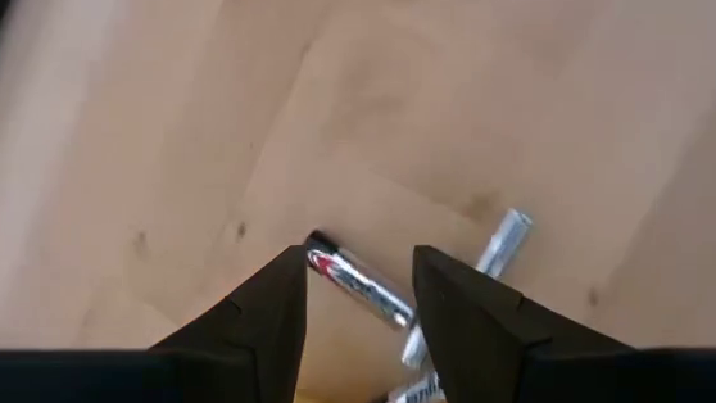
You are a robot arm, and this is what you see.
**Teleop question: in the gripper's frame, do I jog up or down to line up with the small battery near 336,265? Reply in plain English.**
It's down in the gripper's frame.

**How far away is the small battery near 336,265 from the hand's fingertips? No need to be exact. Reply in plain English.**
Around 61 millimetres, I'd say.

